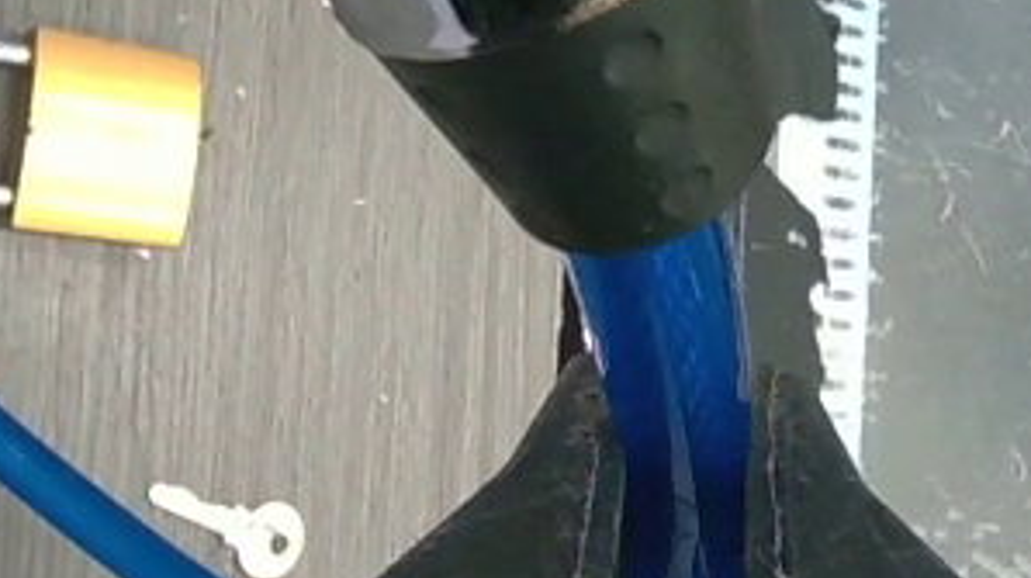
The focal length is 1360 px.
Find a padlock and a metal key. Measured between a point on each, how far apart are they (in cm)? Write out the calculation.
Padlock: pixel (115, 109), depth ≈ 31.8 cm
Metal key: pixel (261, 534), depth ≈ 35.6 cm
Offset across the image ≈ 11.1 cm
Depth offset = 35.6 - 31.8 = 3.8 cm
Straight-line distance = √(offset across the image² + depth offset²) = √(11.1² + 3.8²) = 11.7 cm
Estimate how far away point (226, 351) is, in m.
0.353
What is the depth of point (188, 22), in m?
0.349
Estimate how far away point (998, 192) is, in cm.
56.1
